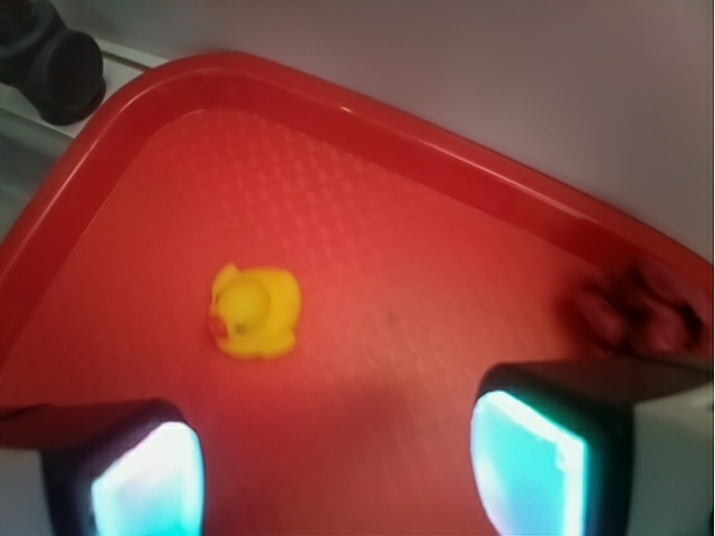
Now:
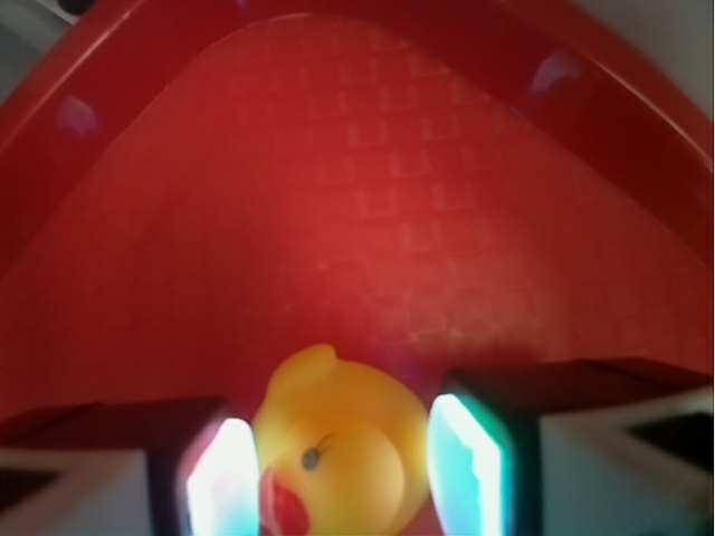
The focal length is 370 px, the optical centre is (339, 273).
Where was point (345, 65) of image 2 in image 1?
[235, 130]
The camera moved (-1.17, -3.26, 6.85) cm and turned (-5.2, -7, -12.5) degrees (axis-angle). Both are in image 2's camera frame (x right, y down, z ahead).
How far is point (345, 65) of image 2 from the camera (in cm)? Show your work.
In image 1: (235, 130)
Lens distortion: small
Corrected for the turn = (235, 130) rotated by (5.2, 7, 12.5) degrees = (316, 79)
Parallax in x = 316 - 345 = -29 px
Pixels from centre = 316 - 339 = -23 px
Depth = (focal length × move right - pixels from centre × move ahead) / parallax = (370 × (-1.17) - (-23) × 6.85) / (-29) = (-432.9 - (-157.55)) / (-29) = -275.35 / (-29) = 9.5 cm
